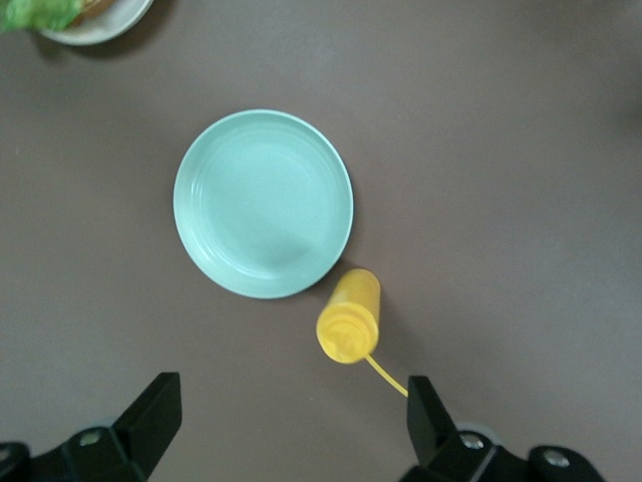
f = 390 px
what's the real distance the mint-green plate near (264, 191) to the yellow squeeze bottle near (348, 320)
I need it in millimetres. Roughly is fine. 198mm
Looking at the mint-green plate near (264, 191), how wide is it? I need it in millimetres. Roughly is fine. 197mm
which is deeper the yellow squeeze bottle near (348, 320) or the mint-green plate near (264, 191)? the mint-green plate
